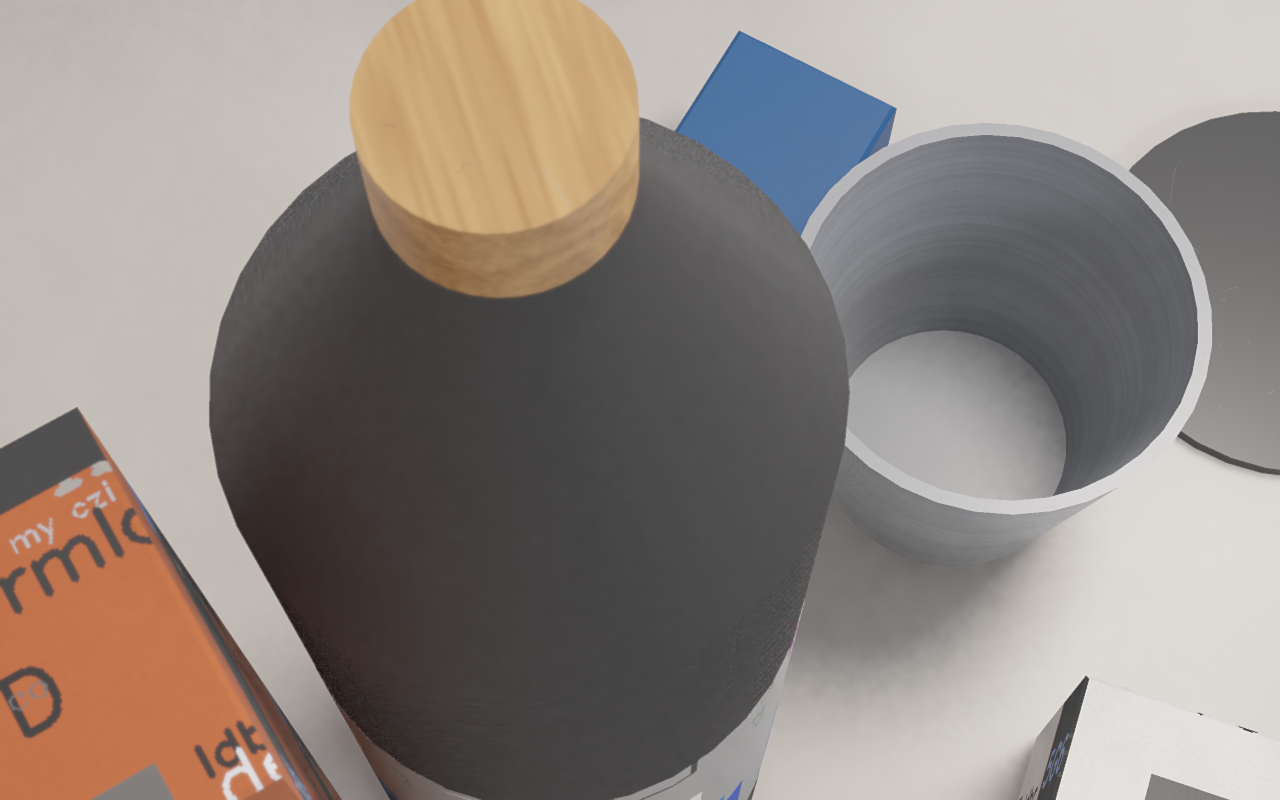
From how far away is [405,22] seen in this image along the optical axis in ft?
0.746

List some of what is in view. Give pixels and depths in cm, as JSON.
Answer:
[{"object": "cup", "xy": [1003, 335], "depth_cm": 54.3}]

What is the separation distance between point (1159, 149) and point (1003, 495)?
106mm

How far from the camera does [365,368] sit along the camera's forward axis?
25.4 cm

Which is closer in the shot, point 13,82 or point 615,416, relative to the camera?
point 615,416

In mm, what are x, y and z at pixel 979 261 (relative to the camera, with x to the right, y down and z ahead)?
(82, -33, 521)

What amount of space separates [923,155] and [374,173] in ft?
0.914

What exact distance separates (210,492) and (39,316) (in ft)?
0.220

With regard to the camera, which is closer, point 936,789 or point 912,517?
point 912,517

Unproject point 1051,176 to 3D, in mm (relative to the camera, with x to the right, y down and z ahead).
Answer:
(93, -50, 488)

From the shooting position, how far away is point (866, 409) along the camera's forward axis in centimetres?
54.0

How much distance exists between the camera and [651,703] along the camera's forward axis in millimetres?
300

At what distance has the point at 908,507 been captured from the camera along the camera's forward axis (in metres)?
0.468

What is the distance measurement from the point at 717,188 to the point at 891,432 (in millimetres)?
267

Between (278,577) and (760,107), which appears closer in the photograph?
(278,577)

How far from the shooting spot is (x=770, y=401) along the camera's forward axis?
0.902ft

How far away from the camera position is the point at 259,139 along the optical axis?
1.877 feet

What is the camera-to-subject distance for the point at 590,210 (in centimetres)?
22.2
